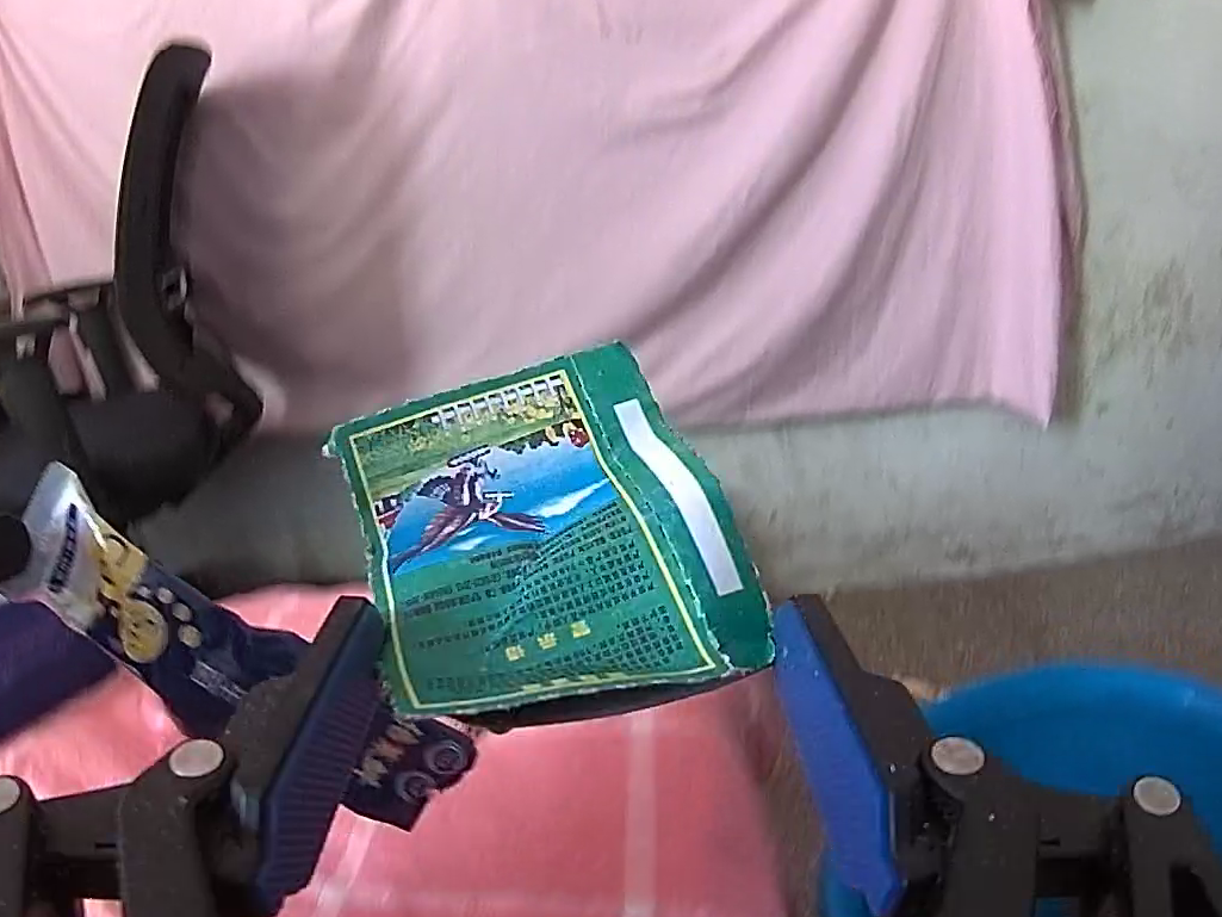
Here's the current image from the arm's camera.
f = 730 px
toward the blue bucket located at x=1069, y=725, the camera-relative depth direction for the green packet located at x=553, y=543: farther
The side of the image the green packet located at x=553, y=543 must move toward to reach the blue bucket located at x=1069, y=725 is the right.
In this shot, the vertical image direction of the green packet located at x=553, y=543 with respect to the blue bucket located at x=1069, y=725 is up.
